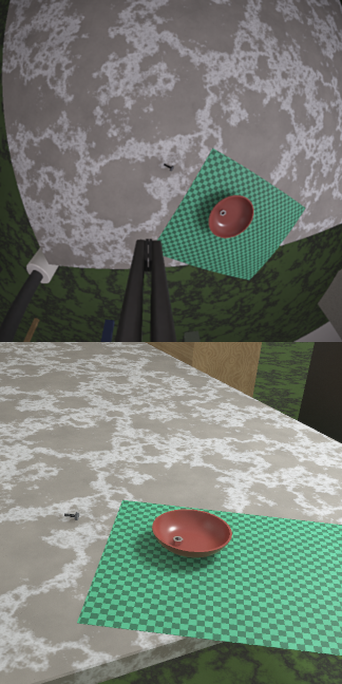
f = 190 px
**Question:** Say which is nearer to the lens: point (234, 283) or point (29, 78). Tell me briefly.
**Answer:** It looks like point (29, 78) is nearer.

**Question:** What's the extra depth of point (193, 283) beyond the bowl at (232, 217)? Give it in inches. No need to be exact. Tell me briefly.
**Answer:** Just about 34 inches.

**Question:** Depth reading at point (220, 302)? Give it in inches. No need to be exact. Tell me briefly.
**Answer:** Around 56 inches.

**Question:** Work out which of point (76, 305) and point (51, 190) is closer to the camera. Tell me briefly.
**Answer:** Point (51, 190).

